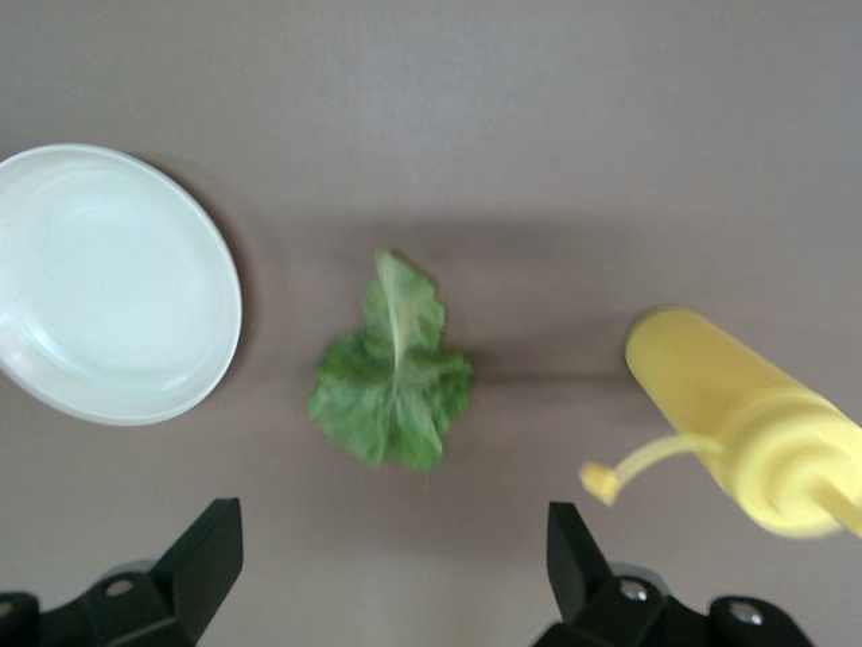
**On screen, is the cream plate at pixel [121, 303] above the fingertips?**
yes

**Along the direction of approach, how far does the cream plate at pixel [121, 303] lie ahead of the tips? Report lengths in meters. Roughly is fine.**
roughly 0.23 m

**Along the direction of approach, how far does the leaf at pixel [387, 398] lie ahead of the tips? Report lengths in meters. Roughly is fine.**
roughly 0.22 m

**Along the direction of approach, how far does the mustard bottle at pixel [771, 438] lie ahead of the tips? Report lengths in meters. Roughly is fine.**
roughly 0.06 m

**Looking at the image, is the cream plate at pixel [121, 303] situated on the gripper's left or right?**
left

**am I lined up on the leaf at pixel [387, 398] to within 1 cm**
no

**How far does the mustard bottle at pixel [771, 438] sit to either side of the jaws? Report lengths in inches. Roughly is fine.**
right 6 in

